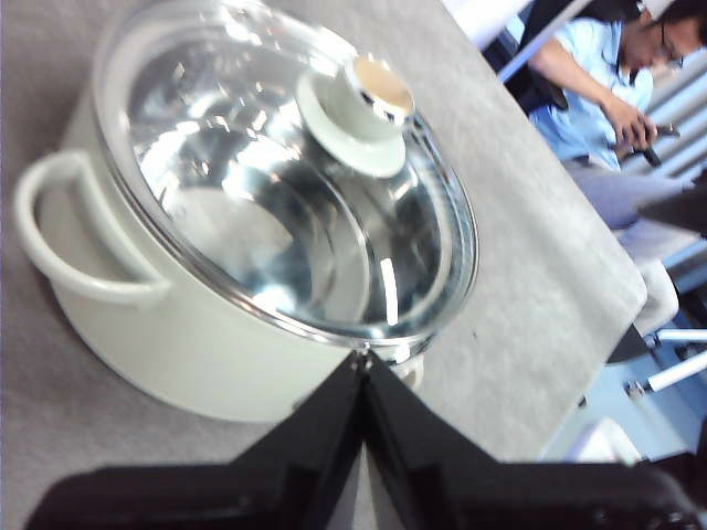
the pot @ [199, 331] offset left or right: 72 millimetres to the left
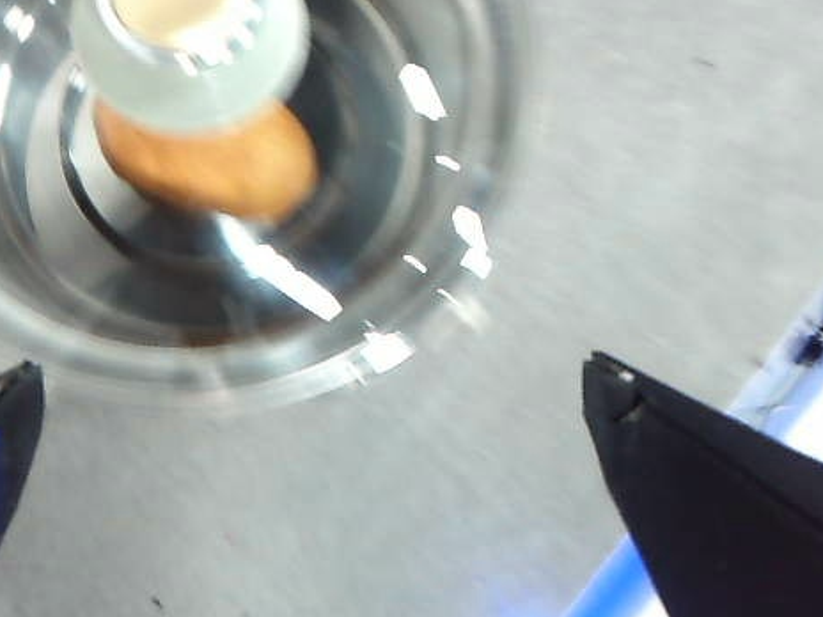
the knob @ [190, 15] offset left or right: 35 millimetres to the left
